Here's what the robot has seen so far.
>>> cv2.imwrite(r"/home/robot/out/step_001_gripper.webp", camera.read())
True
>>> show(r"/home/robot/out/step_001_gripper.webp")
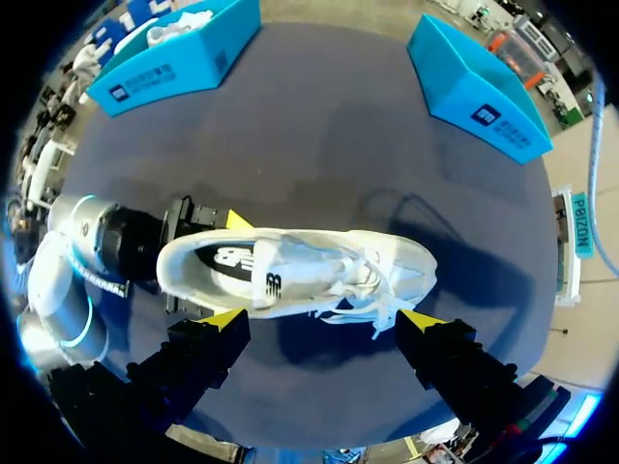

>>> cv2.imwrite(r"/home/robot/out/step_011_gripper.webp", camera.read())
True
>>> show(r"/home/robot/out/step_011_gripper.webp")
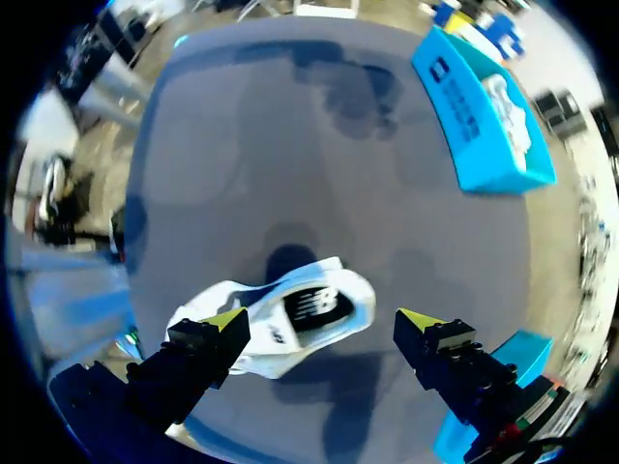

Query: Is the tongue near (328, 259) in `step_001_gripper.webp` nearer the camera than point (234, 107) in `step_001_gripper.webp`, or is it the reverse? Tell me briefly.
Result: The tongue near (328, 259) in `step_001_gripper.webp`, I think.
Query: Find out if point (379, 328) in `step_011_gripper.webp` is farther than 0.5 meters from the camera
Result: No.
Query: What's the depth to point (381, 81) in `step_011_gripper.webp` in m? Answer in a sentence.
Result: I'd say 0.319 meters.
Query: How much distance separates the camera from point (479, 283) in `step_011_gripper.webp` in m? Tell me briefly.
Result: Roughly 0.321 meters from the viewpoint.
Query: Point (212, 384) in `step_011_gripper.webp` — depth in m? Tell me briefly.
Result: Estimated at 0.059 meters.
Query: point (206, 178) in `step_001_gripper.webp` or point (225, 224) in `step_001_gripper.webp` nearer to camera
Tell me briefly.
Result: Point (225, 224) in `step_001_gripper.webp`.
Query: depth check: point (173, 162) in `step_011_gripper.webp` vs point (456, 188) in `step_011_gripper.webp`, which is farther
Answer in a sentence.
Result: Point (456, 188) in `step_011_gripper.webp` is further away.
